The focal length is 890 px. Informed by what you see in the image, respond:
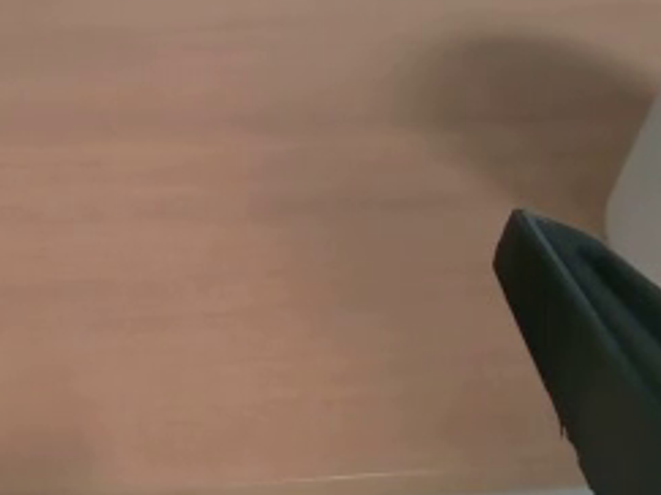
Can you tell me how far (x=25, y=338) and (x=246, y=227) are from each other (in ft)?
0.44

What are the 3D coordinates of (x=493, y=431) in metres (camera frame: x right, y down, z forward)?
(0.065, 0.077, 0.392)

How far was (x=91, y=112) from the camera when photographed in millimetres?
525

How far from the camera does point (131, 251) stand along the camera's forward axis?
43.9 centimetres

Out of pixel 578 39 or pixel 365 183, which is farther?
pixel 578 39

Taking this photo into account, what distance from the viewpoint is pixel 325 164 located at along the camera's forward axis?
51.7 cm

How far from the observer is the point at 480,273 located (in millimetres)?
466

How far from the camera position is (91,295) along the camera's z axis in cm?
41.1

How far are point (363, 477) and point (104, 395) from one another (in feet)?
0.37

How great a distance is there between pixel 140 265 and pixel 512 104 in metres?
0.27

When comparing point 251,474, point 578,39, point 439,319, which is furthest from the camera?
point 578,39

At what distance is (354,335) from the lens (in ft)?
1.38

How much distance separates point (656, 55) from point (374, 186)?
0.26 meters

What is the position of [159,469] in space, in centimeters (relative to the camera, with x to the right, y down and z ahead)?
(-6.8, 8.9, 34.7)

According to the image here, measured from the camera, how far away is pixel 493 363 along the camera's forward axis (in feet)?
1.38

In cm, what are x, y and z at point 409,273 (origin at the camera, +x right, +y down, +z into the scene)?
(3.6, 1.3, 45.7)

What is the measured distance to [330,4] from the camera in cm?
66.8

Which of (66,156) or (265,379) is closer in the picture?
(265,379)

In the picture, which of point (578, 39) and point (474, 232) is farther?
point (578, 39)

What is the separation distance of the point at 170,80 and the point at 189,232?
0.15 meters

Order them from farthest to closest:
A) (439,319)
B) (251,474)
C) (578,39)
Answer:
1. (578,39)
2. (439,319)
3. (251,474)

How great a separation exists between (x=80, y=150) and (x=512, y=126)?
258mm

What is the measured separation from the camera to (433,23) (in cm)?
66.2
